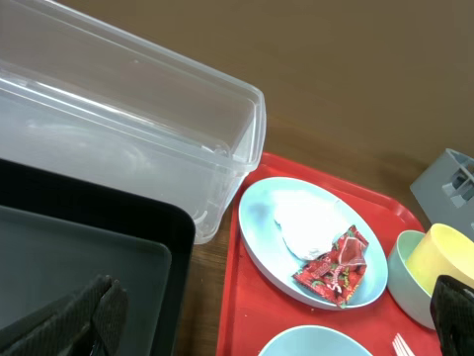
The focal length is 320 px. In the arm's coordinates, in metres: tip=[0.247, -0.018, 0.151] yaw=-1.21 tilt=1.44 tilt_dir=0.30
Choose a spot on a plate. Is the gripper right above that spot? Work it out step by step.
Plate: pixel (276, 263)
Going straight down, the gripper lands: below the picture
Offset right in the picture: about 0.071 m
Offset up in the picture: about 0.161 m
Picture right, in the arm's axes = (cos(yaw), sin(yaw)) = (cos(-1.21), sin(-1.21)) = (0.353, -0.936)
Picture up, in the arm's axes = (-sin(yaw), cos(yaw)) = (0.936, 0.353)
Move = offset right * picture right + offset up * picture up = 0.071 * (0.353, -0.936) + 0.161 * (0.936, 0.353) = (0.176, -0.010) m
New position = tip + move = (0.247, -0.018) + (0.176, -0.010) = (0.423, -0.028) m
Length of the move = sqrt(0.176^2 + (-0.010)^2) = 0.176 m
Lined up (within 0.02 m)? 0.176 >= 0.02, so no
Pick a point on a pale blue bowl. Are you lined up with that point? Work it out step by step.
Pale blue bowl: pixel (305, 340)
Going straight down, the gripper lands: below the picture
Offset right in the picture: about 0.080 m
Offset up in the picture: about 0.065 m
Picture right, in the arm's axes = (cos(yaw), sin(yaw)) = (cos(-1.21), sin(-1.21)) = (0.353, -0.936)
Picture up, in the arm's axes = (-sin(yaw), cos(yaw)) = (0.936, 0.353)
Move = offset right * picture right + offset up * picture up = 0.080 * (0.353, -0.936) + 0.065 * (0.936, 0.353) = (0.089, -0.052) m
New position = tip + move = (0.247, -0.018) + (0.089, -0.052) = (0.336, -0.070) m
Length of the move = sqrt(0.089^2 + (-0.052)^2) = 0.103 m
Lined up (within 0.02 m)? 0.103 >= 0.02, so no
